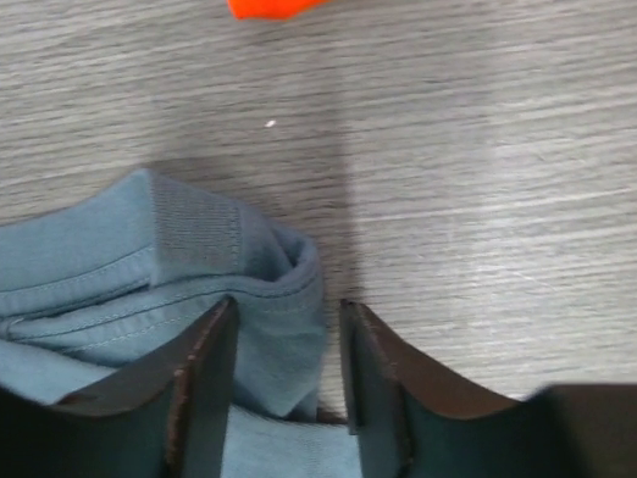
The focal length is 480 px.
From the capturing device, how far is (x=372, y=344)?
4.05 inches

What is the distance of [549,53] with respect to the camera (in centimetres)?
13.3

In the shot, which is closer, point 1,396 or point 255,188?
point 1,396

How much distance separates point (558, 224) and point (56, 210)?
0.503ft

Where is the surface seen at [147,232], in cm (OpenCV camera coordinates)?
(-5.1, -0.2, 14.1)

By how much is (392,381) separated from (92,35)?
125 mm

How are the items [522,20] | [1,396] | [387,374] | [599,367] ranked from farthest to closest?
[599,367] > [522,20] > [387,374] > [1,396]

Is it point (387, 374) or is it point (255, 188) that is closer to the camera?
point (387, 374)

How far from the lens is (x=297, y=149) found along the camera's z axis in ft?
0.462

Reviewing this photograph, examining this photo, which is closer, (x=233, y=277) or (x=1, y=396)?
(x=1, y=396)

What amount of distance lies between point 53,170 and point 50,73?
1.11 inches

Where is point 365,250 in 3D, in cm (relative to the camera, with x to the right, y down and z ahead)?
(1.4, 0.4, 14.7)

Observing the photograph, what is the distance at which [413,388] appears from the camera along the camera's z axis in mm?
78

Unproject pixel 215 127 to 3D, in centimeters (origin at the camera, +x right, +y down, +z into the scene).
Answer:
(-3.0, -3.3, 14.0)

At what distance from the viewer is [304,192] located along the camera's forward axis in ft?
0.470

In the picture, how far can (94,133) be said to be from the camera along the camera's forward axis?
141 millimetres

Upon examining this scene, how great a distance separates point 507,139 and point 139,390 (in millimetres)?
117

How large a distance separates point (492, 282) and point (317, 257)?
0.054 meters

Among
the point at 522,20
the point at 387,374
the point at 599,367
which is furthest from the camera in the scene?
the point at 599,367

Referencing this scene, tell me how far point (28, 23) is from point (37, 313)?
0.285ft

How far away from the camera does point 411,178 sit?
0.142m

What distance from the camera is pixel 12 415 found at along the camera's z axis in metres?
0.036

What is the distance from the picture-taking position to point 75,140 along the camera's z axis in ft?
0.465
